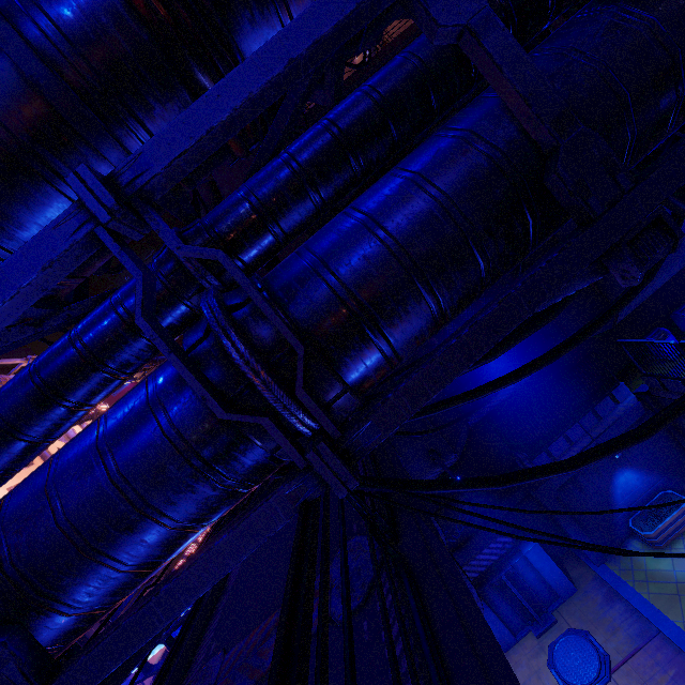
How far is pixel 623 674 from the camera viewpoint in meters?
11.3

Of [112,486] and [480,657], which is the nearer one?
[480,657]

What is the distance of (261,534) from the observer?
2170 mm

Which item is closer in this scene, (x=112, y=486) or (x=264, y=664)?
(x=112, y=486)

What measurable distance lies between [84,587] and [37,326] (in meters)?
2.18

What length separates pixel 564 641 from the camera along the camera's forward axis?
13047 millimetres

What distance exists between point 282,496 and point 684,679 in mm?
16231

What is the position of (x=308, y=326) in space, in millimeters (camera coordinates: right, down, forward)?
(-239, -110, 2424)

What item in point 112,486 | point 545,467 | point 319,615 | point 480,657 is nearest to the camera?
point 319,615

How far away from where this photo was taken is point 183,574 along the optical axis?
216 centimetres

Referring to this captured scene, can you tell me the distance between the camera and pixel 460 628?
7.18ft

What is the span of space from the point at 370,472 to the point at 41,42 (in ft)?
17.9

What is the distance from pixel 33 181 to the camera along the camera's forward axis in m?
2.49

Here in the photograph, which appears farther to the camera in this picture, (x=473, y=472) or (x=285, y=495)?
(x=473, y=472)

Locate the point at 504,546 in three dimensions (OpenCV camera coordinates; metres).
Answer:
(6.95, 8.73, 14.67)

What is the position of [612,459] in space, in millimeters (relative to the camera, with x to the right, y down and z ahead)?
(11343, 4919, 14375)

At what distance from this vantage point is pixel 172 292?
3.13 metres

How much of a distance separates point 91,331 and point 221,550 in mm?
2270

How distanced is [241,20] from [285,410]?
9.45 feet

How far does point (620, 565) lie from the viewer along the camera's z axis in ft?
45.4

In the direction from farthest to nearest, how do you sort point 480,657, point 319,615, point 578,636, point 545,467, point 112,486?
point 578,636 > point 545,467 > point 112,486 > point 480,657 > point 319,615

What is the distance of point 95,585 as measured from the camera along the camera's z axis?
2518 mm

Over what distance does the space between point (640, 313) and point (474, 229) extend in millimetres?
19302
